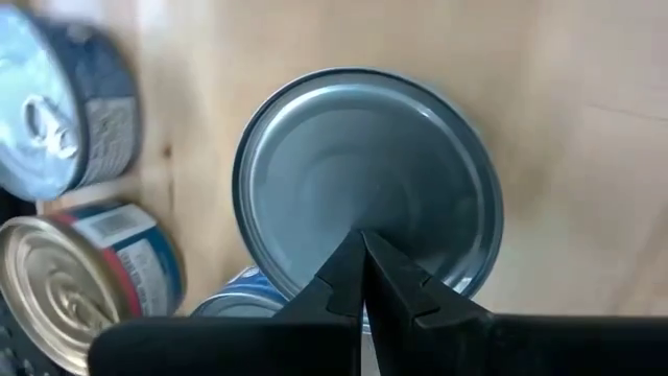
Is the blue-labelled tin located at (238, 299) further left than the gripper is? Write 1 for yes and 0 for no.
1
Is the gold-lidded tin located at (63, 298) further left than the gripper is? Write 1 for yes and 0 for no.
1
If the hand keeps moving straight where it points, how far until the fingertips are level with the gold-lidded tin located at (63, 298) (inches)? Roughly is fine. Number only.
1
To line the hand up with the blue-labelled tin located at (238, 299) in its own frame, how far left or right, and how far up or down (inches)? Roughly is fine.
left 2, then down 1
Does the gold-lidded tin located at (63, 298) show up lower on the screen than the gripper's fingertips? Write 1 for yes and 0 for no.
1
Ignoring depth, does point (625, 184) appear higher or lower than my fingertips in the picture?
higher
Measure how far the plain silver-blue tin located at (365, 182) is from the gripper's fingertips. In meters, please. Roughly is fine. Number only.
0.02
